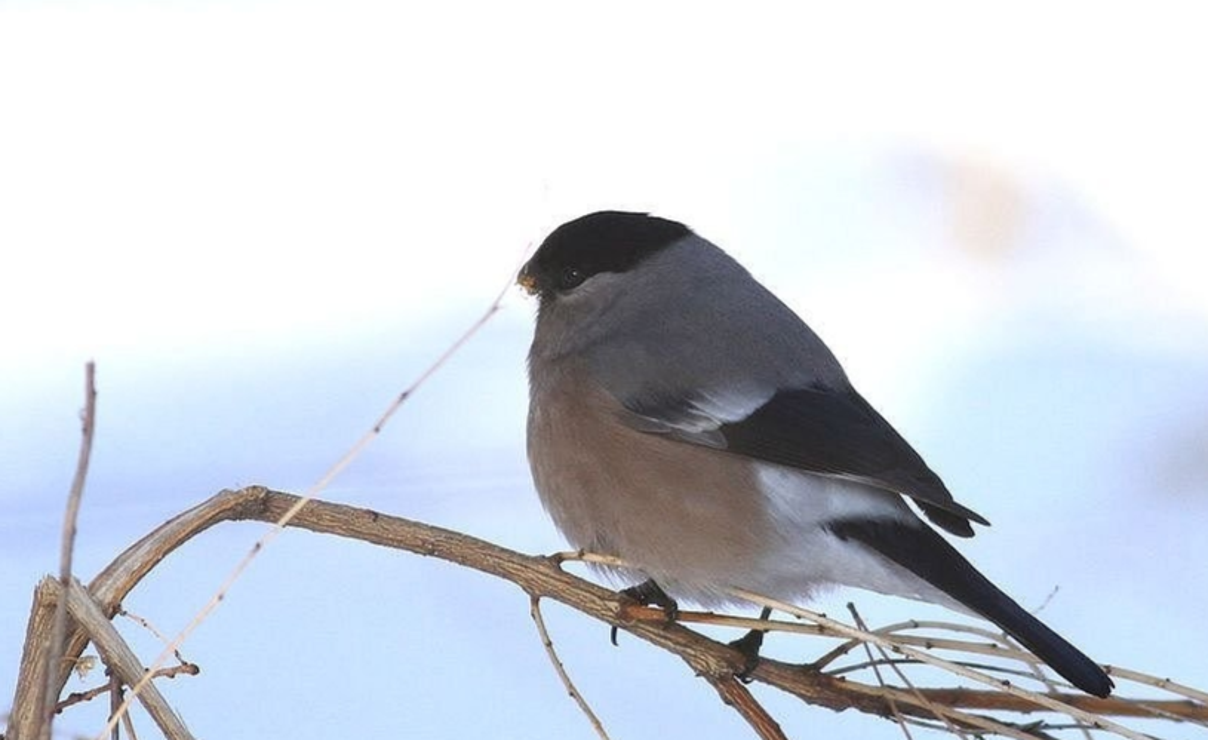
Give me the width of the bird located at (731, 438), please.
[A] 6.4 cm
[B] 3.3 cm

A

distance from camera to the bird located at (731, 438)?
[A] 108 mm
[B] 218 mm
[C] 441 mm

C

